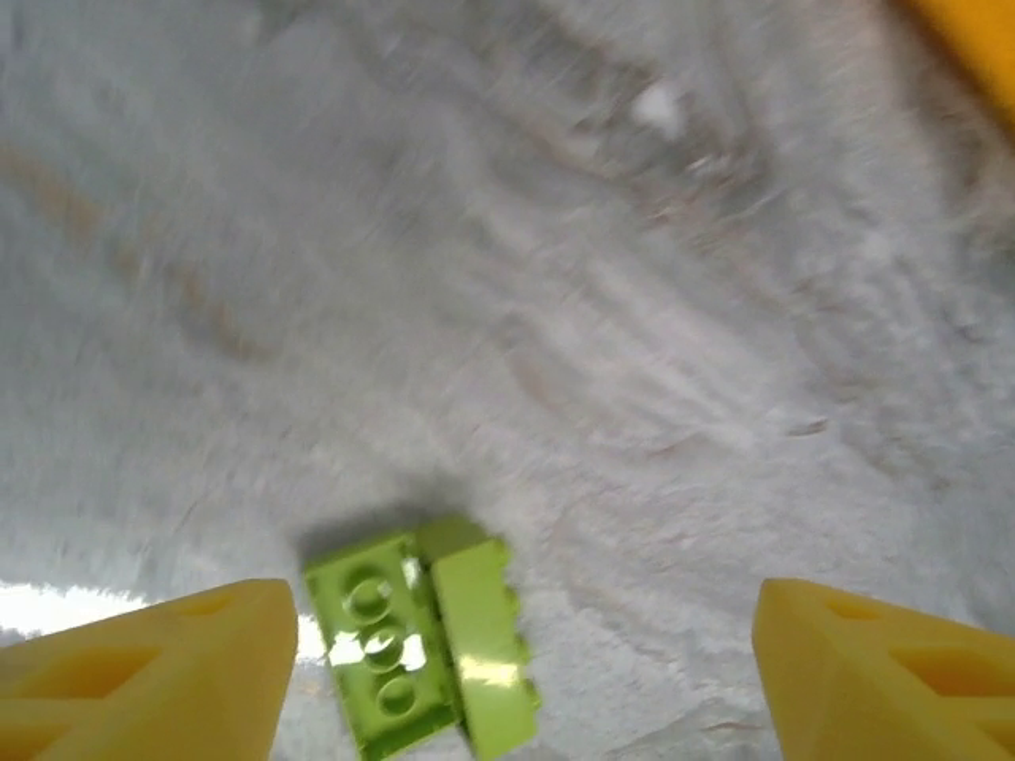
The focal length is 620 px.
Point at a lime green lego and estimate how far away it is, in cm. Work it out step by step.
Pixel: (417, 609)
Endpoints: (335, 677), (516, 624)
Size in pixels = sqrt((516 - 335)^2 + (677 - 624)^2) = 189 px
Physical size ≈ 5.6 cm
Distance from the camera = focal length * physical size / size in pixels = 620 * 5.6 / 189 = 18.4 cm
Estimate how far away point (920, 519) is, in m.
0.309
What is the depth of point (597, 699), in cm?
23.0
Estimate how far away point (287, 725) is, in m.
0.182
